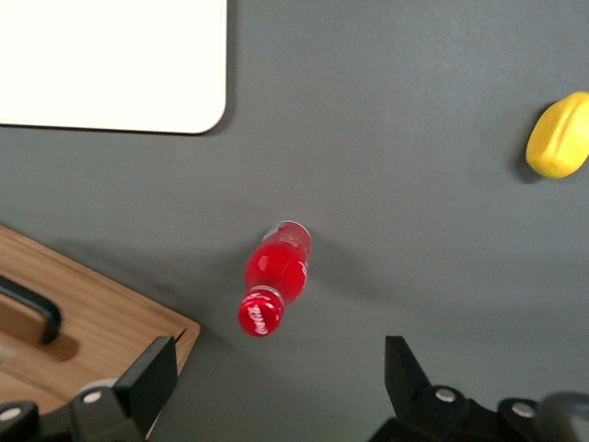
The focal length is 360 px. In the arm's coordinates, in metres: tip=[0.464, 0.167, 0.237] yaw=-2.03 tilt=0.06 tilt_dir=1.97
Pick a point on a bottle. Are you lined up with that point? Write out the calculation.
Bottle: pixel (274, 278)
Where the gripper would land: (295, 252)
Error right in the picture ~ -0.013 m
Error up in the picture ~ -0.011 m
Picture right, in the arm's axes = (cos(yaw), sin(yaw)) = (cos(-2.03), sin(-2.03)) = (-0.443, -0.896)
Picture up, in the arm's axes = (-sin(yaw), cos(yaw)) = (0.896, -0.443)
Move = error right * picture right + error up * picture up = -0.013 * (-0.443, -0.896) + (-0.011) * (0.896, -0.443) = (-0.004, 0.017) m
Target = tip + move = (0.464, 0.167) + (-0.004, 0.017) = (0.460, 0.184) m
Length of the move = sqrt((-0.004)**2 + 0.017**2) = 0.017 m
Lined up (within 0.02 m)? 0.017 < 0.02, so yes
